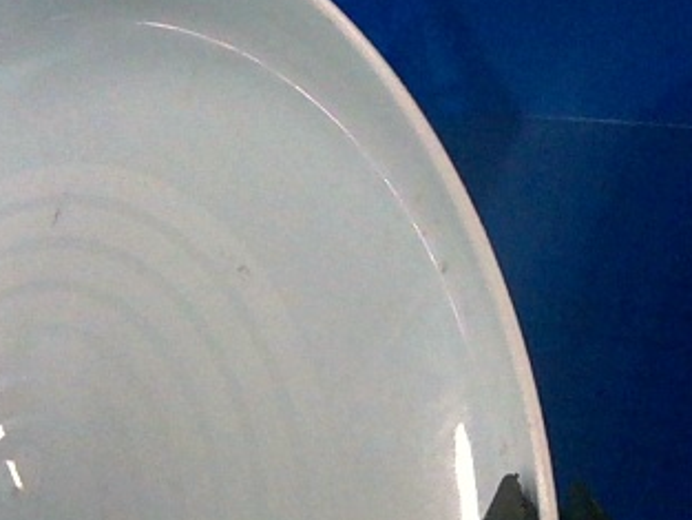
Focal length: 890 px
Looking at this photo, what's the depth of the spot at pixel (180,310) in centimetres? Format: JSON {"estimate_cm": 13.2}
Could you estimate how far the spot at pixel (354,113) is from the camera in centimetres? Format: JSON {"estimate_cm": 11.2}
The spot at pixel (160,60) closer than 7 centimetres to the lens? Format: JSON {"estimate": false}
